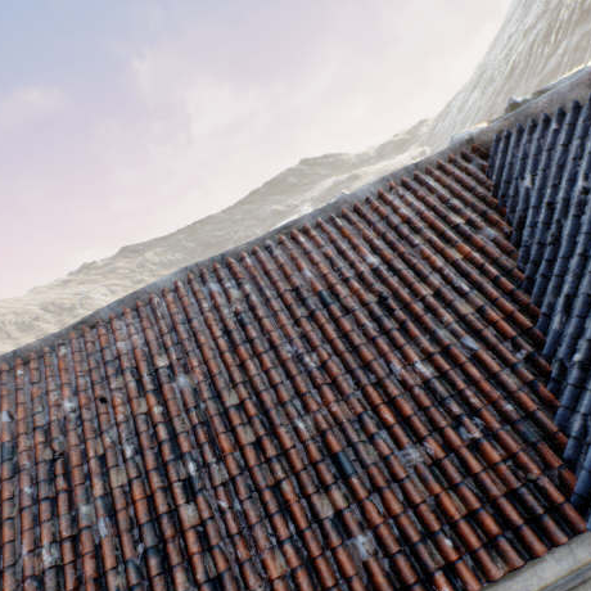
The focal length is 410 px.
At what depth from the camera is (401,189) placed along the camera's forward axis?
5.84 metres

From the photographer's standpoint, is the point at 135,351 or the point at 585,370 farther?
the point at 135,351

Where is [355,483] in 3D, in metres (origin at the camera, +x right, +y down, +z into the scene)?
(0.50, 1.62, 3.47)

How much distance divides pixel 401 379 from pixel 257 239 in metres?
2.64

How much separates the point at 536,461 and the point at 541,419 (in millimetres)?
370

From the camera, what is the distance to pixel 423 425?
3.73 metres

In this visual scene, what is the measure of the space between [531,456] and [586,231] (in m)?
2.07

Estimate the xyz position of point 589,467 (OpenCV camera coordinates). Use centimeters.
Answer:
(222, 132, 324)

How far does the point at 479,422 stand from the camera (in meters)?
3.74

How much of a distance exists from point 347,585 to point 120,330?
145 inches

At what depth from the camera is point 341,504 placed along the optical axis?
3.37 meters

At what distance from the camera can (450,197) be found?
5.60 m

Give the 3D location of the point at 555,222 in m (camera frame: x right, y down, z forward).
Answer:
(2.55, -0.69, 4.39)

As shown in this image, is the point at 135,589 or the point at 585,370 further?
the point at 585,370

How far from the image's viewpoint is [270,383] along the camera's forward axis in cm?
423

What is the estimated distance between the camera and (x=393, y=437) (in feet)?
12.2

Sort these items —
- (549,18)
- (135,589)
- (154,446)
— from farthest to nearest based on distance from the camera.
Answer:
(549,18) → (154,446) → (135,589)

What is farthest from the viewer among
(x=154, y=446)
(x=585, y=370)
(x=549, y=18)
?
(x=549, y=18)

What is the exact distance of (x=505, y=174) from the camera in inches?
210

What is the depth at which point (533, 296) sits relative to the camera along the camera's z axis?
4374mm

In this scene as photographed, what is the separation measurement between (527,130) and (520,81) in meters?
98.3

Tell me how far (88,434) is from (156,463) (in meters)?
0.88
